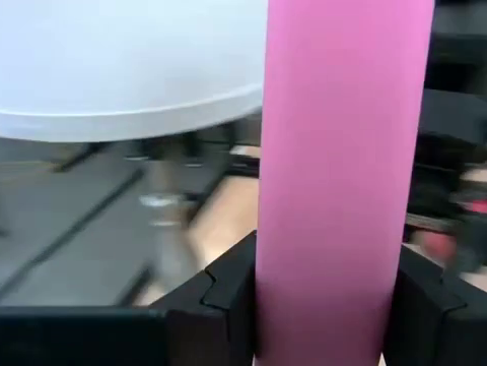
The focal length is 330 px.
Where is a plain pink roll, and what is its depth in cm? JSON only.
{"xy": [349, 45], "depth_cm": 5.8}
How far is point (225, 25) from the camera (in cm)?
20.6
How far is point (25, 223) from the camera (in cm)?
208.4
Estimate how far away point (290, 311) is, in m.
0.072
